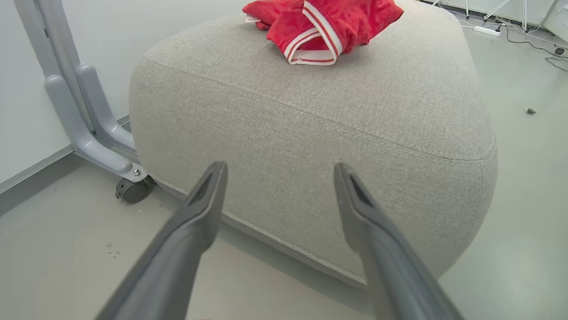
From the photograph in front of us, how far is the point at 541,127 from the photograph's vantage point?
1074 millimetres

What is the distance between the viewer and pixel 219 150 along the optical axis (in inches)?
14.55

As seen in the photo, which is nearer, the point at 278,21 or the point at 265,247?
the point at 278,21

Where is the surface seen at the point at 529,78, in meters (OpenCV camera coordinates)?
(1.394, -0.461, 1.514)

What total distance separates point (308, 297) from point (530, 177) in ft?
2.626

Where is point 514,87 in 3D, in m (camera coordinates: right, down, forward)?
(1.170, -0.369, 1.367)

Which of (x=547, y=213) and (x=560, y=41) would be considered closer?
(x=547, y=213)

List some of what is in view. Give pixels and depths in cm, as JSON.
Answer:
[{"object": "seat", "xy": [301, 143], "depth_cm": 32.1}]

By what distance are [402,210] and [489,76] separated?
5.189ft

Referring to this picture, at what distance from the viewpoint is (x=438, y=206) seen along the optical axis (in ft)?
0.977

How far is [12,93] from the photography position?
444mm

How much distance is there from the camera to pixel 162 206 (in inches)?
22.77

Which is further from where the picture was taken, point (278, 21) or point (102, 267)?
point (102, 267)

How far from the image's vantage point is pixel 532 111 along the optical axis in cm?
117.6

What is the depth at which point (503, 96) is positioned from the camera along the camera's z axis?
126.6 cm

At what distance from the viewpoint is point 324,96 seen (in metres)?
0.329

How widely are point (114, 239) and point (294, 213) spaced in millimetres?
378

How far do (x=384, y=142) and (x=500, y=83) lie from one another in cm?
151.6
